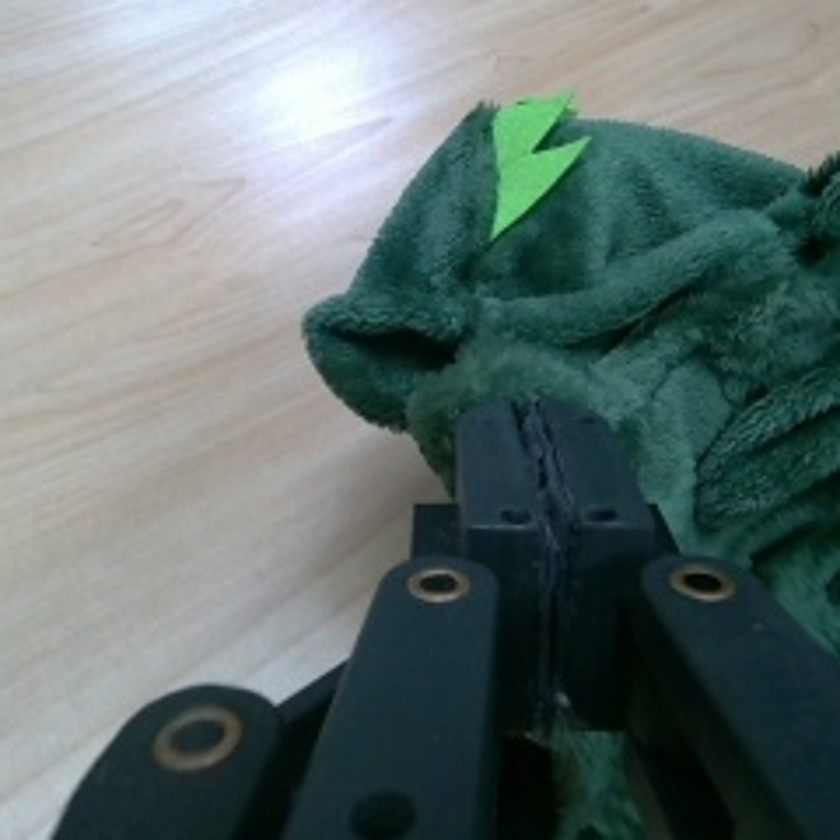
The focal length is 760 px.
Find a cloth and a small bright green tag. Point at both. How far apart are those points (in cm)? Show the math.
Cloth: at (796, 369), depth: about 14.5 cm
Small bright green tag: at (533, 169), depth: about 16.1 cm
Difference across the image: about 6.5 cm
Depth difference = 16.1 - 14.5 = 1.6 cm
Distance = sqrt(difference across the image^2 + depth difference^2) = sqrt(6.5^2 + 1.6^2) = 6.7 cm
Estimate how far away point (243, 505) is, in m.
0.219
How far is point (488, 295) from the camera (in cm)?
15.6
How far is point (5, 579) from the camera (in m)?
0.200
